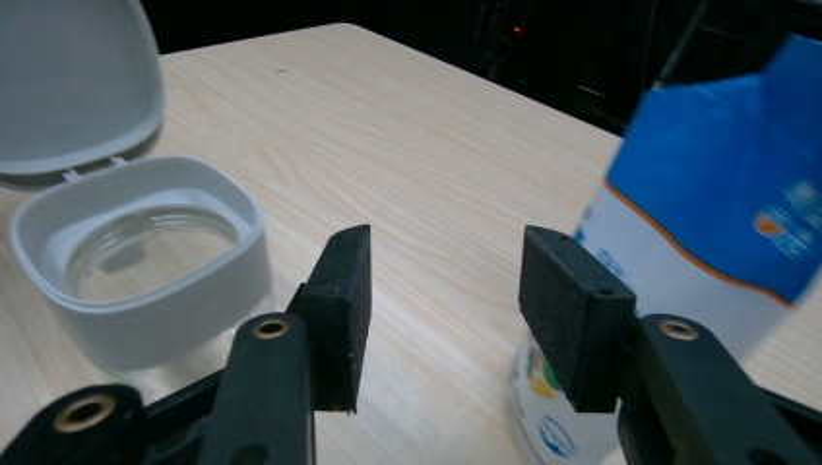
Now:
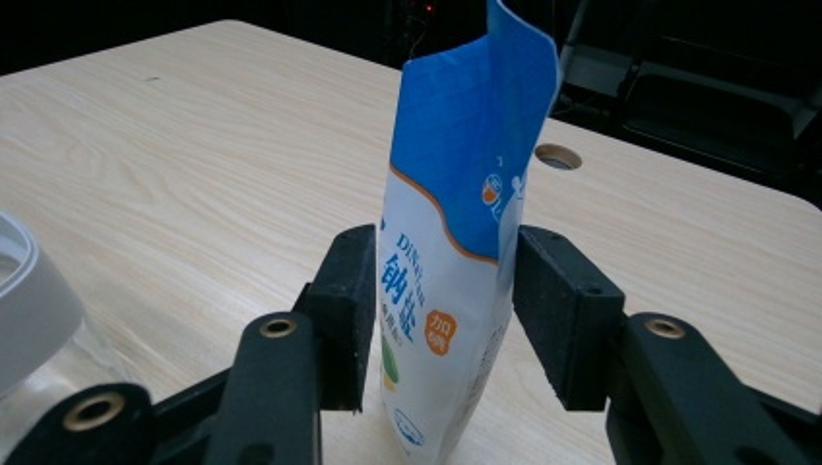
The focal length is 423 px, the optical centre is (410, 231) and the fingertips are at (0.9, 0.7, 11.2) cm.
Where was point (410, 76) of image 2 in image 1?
[653, 105]
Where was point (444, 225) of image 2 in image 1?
[676, 251]
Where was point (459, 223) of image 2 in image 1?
[712, 249]
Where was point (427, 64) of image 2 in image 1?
[678, 95]
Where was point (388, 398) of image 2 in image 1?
[535, 405]
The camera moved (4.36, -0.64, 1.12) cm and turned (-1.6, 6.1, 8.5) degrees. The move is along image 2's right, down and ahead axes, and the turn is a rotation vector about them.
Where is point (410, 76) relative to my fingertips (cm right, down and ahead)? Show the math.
Match in image 1: (653, 105)
Lens distortion: small
Without the rotation = (653, 105) rotated by (1.6, -6.1, -8.5) degrees = (578, 69)
Shift in x = 578 - 410 = 168 px
Pixels from centre = 578 - 410 = 168 px
Depth = (focal length · move right - pixels from centre · move ahead) / shift = (423 · 4.36 - 168 · 1.12) / 168 = (1844.28 - 188.16) / 168 = 1656.12 / 168 = 9.9 cm
Right of the camera = (x - centre x) · depth / focal length = (410 - 410) · 9.9 / 423 = 0.0 cm
Down from the camera = (y - centre y) · depth / focal length = (76 - 231) · 9.9 / 423 = -3.6 cm
From the fingertips = (right, down, depth) - fingertips = (0.0, -3.6, 9.9) - (0.9, 0.7, 11.2) = (-0.9, -4.3, -1.3) cm
Would the fingertips close on that exact spot? no
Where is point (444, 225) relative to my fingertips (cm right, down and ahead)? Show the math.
Match in image 1: (676, 251)
Lens distortion: small
Without the rotation = (676, 251) rotated by (1.6, -6.1, -8.5) degrees = (616, 204)
Shift in x = 616 - 444 = 172 px
Pixels from centre = 616 - 410 = 206 px
Depth = (focal length · move right - pixels from centre · move ahead) / shift = (423 · 4.36 - 206 · 1.12) / 172 = (1844.28 - 230.72) / 172 = 1613.56 / 172 = 9.4 cm
Right of the camera = (x - centre x) · depth / focal length = (444 - 410) · 9.4 / 423 = 0.8 cm
Down from the camera = (y - centre y) · depth / focal length = (225 - 231) · 9.4 / 423 = -0.1 cm
From the fingertips = (right, down, depth) - fingertips = (0.8, -0.1, 9.4) - (0.9, 0.7, 11.2) = (-0.1, -0.8, -1.8) cm
Would the fingertips close on that exact spot? maybe
